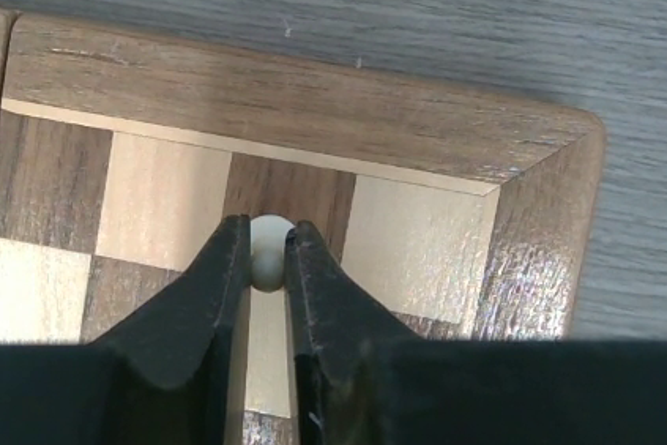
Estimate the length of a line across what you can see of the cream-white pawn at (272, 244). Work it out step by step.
True span ≈ 1.7 cm
Endpoints: (272, 215), (272, 291)
Apparent span = 291 − 215 = 76 px
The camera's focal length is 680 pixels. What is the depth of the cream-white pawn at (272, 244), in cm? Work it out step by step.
Depth = focal length × true span ÷ apparent span = 680 × 1.7 ÷ 76 = 15.2 cm
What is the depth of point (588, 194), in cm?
15.6
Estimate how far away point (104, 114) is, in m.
0.164
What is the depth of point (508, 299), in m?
0.159
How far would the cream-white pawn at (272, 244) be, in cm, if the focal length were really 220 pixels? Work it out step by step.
Depth = focal length × true span ÷ apparent span = 220 × 1.7 ÷ 76 = 4.9 cm
